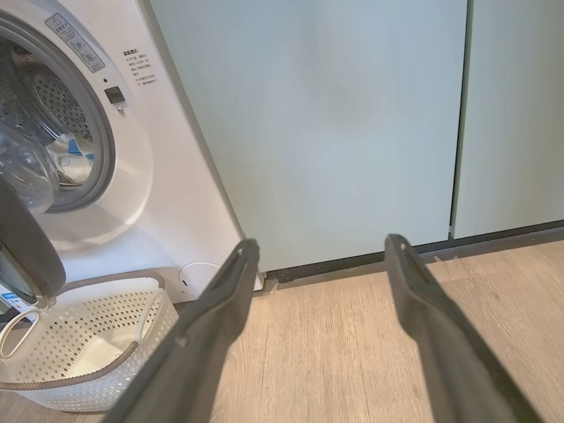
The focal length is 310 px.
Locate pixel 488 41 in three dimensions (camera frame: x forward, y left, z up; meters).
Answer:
(0.386, -0.287, 0.239)

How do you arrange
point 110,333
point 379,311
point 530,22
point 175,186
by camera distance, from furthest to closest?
point 110,333 > point 379,311 > point 175,186 > point 530,22

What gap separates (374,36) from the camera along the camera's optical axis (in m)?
0.400

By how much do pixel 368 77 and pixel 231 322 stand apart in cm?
43.6

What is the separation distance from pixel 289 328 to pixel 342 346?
118 mm

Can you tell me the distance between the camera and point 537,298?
0.537 m

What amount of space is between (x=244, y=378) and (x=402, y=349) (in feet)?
0.965

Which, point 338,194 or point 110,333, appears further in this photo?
point 110,333

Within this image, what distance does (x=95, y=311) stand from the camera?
2.391ft

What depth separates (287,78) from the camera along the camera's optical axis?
0.440 m

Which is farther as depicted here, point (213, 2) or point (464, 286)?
point (464, 286)

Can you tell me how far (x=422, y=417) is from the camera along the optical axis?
17.51 inches

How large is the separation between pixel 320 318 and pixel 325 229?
0.191m

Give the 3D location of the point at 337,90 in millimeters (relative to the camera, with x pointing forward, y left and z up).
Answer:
(447, -82, 179)

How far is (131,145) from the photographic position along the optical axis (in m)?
0.530

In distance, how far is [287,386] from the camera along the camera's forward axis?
54.2cm

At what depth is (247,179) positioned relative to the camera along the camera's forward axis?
540 mm

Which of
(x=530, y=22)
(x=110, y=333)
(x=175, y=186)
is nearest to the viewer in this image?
(x=530, y=22)

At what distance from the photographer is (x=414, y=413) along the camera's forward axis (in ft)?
1.480

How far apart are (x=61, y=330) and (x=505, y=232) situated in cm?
97.4

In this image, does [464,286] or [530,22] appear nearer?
[530,22]

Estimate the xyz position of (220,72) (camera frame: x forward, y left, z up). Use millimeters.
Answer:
(440, 85, 195)

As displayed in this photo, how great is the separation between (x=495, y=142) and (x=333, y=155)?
27.8 cm
